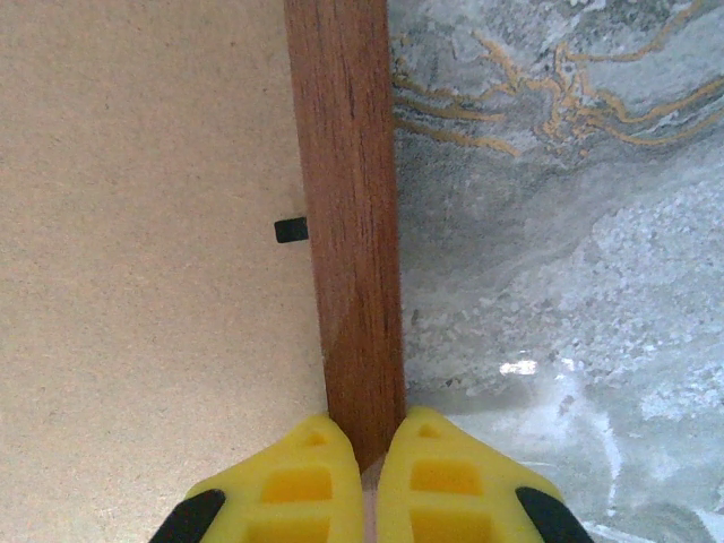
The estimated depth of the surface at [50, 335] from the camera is 10.4 centimetres.
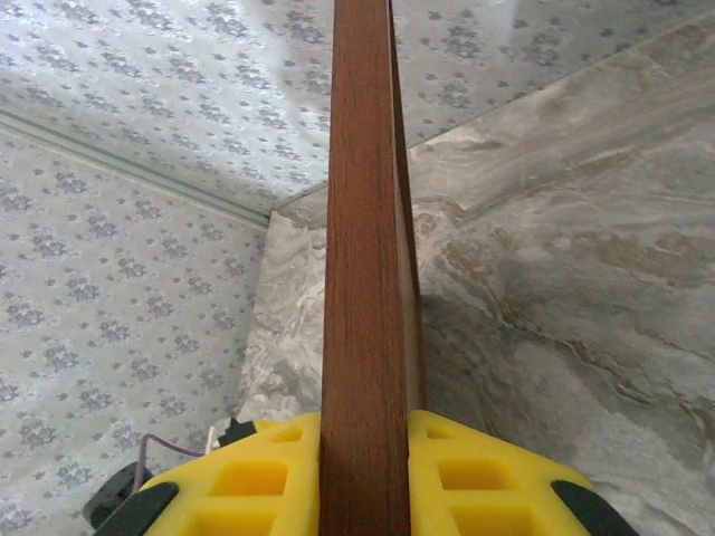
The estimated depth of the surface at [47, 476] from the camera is 66.1 centimetres.
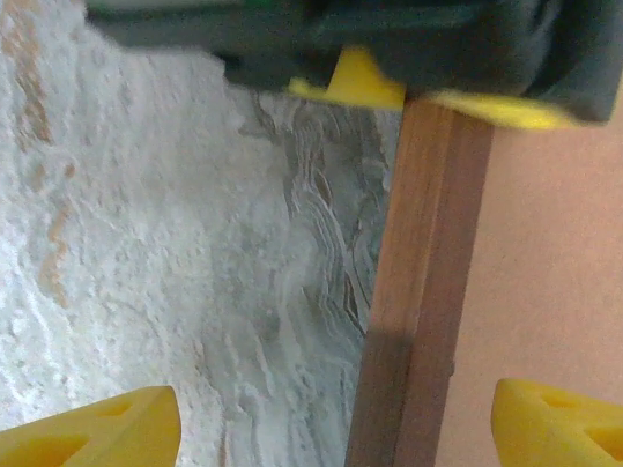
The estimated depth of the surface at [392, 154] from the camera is 21.5 centimetres.
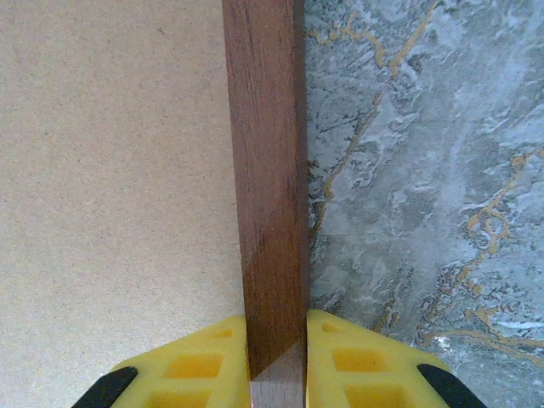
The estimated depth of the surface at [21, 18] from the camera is 9.6 centimetres.
